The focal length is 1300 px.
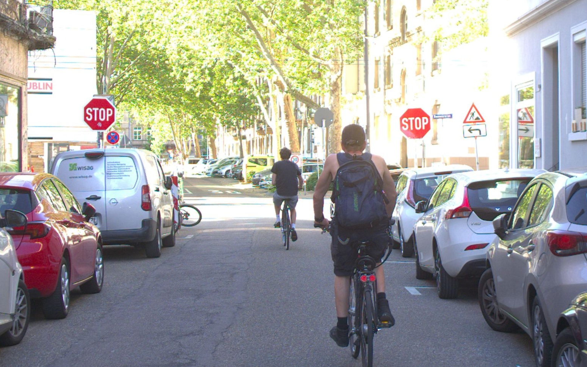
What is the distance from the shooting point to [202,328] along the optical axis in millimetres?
11649

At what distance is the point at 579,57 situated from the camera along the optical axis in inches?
987

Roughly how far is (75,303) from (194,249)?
1004 cm

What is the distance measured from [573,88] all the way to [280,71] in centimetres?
4854

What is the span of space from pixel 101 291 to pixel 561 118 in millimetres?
14581

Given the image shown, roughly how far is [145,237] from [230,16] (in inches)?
1474

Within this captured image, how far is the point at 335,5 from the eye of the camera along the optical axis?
191 feet

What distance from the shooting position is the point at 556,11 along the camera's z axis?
26704mm

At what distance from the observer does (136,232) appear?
20.7m

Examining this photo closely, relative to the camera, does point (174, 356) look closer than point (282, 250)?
Yes

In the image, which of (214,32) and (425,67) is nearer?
(214,32)

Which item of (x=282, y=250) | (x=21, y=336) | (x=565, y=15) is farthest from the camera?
(x=565, y=15)

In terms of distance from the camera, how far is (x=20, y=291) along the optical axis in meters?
10.5

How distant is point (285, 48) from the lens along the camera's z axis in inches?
2973

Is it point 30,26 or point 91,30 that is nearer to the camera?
point 30,26

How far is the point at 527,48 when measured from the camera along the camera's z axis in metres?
30.3

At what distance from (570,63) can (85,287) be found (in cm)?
1630

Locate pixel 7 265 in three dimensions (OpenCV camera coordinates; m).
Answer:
(-1.95, 0.55, 8.87)

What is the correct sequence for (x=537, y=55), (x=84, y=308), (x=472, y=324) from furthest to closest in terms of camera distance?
(x=537, y=55)
(x=84, y=308)
(x=472, y=324)

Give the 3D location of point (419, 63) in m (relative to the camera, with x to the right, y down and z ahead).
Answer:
(6.39, -6.06, 65.97)

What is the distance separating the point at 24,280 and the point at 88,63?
176ft

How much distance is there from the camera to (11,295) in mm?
9845

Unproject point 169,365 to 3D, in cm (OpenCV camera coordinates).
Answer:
(-91, 133, 962)
